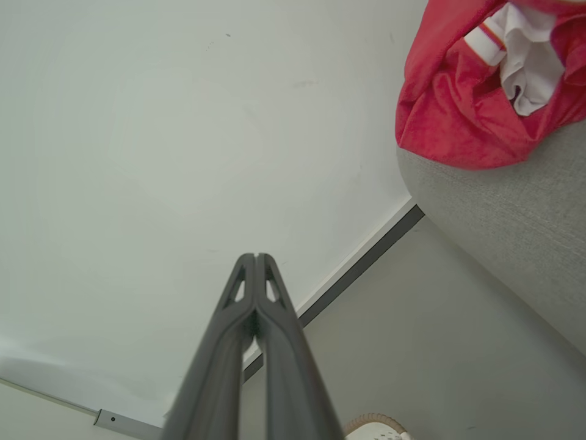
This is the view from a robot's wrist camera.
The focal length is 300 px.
> Need depth of pixel (450, 304) from the camera. Answer in cm.
About 60 cm
> Need depth of pixel (532, 250) from the camera. Answer in cm.
About 24 cm
> Need depth of pixel (464, 198) from the camera. Answer in cm.
About 31 cm
> Need depth of pixel (520, 105) from the camera. Answer in cm.
About 23 cm
